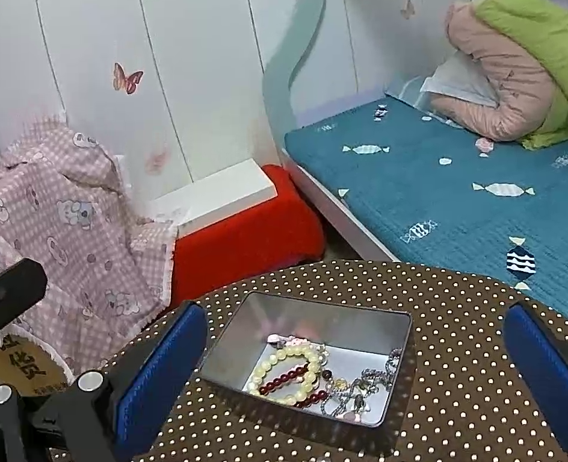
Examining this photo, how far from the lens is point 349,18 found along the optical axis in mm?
1345

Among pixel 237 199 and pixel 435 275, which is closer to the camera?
pixel 435 275

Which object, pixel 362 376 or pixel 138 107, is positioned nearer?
pixel 362 376

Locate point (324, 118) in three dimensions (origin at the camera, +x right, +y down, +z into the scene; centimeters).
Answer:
(16.6, -48.1, 153.6)

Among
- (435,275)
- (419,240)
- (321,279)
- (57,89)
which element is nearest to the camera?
(435,275)

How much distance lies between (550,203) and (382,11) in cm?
110.5

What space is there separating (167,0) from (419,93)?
1.087 metres

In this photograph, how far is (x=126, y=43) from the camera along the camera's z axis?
3.784ft

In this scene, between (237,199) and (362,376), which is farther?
(237,199)

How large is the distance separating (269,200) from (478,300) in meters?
1.019

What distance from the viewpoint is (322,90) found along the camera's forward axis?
4.827ft

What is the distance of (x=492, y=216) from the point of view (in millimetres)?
800

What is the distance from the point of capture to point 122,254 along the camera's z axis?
1.058 metres

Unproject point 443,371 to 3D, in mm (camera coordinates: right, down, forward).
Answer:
(127, 121, 274)

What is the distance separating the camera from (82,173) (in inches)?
40.08

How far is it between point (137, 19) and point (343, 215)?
1.018 meters

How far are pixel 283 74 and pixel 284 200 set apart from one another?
51.6cm

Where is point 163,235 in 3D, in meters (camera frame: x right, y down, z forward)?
(-0.409, 0.019, 1.217)

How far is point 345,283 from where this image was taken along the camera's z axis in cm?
39.2

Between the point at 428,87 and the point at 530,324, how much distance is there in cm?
136.8

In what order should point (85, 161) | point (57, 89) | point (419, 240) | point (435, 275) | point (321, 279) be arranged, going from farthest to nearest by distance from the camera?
point (57, 89)
point (85, 161)
point (419, 240)
point (321, 279)
point (435, 275)

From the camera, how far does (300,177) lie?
4.555 ft

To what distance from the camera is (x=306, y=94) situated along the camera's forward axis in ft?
4.783
